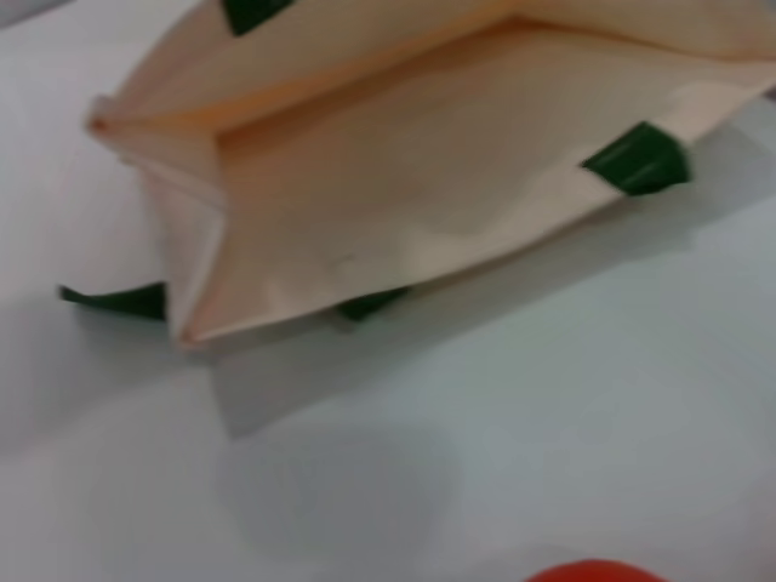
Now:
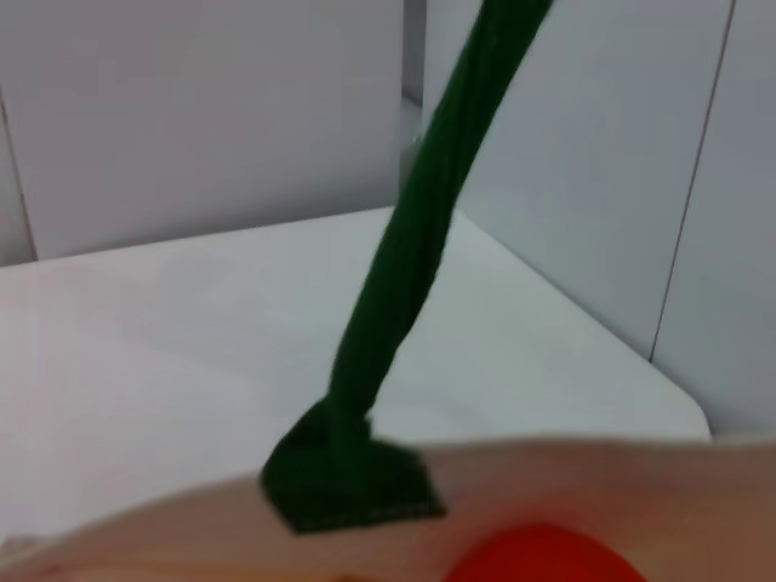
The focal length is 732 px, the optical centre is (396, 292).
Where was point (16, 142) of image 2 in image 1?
out of view
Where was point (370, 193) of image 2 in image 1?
out of view
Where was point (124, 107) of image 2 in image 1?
out of view
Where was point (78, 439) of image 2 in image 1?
[90, 173]
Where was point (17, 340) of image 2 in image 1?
out of view
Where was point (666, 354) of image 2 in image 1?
out of view
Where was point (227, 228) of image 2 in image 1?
out of view
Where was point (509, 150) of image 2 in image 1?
out of view
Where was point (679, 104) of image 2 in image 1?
out of view
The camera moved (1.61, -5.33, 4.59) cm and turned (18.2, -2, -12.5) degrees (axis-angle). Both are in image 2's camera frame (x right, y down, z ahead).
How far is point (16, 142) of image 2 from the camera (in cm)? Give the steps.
Match in image 1: out of view, so can't triangulate
Estimated depth ≈ 65.2 cm
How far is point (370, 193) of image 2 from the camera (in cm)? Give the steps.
Match in image 1: out of view, so can't triangulate
Estimated depth ≈ 85.7 cm
